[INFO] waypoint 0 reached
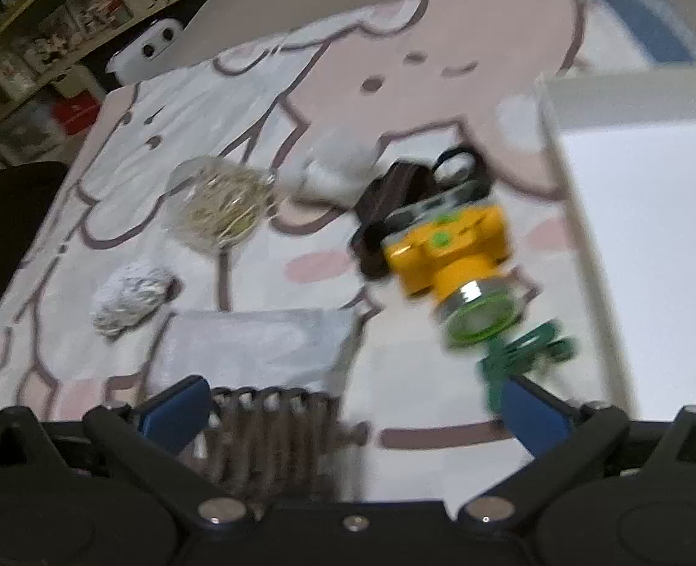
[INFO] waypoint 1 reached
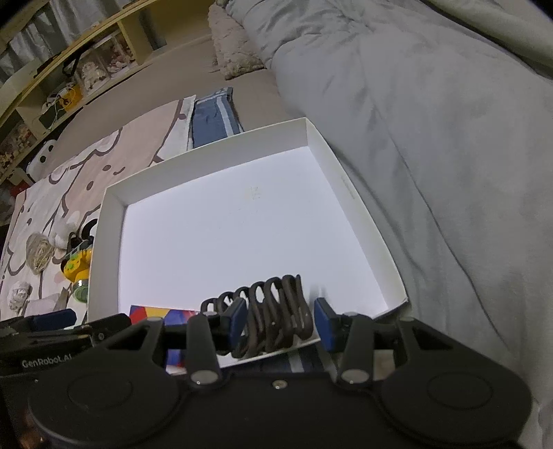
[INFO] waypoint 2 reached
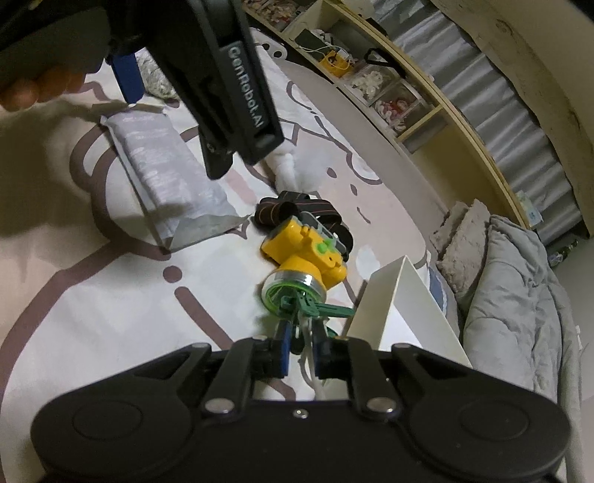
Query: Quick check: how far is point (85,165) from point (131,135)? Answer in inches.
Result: Looks like 1.7 inches.
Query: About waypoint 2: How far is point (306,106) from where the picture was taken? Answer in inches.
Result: Looks like 20.4 inches.
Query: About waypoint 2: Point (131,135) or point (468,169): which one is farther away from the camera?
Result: Point (468,169), I'd say.
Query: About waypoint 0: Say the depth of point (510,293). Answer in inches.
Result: About 9.2 inches.
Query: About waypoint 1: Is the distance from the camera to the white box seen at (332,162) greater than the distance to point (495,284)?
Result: yes
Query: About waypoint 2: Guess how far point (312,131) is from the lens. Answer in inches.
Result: 18.6 inches or so.
